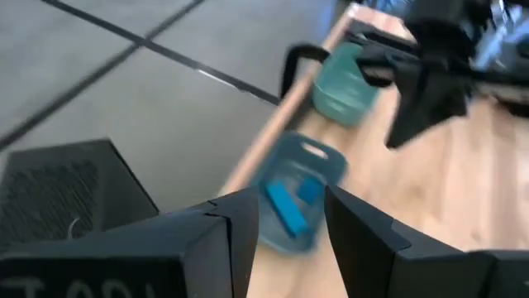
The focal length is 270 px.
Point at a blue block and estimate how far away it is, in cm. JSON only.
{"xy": [287, 209], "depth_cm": 35.9}
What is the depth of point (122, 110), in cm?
153.6
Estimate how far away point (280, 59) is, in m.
1.873
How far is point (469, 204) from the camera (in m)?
0.403
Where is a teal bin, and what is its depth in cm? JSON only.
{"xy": [335, 83], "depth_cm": 52.0}
